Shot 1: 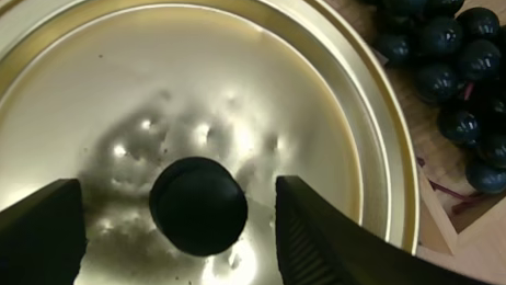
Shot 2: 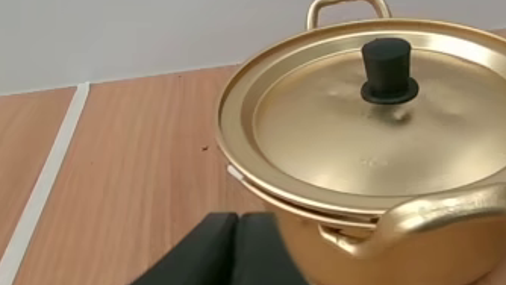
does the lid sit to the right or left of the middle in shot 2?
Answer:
right
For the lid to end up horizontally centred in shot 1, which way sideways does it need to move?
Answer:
right
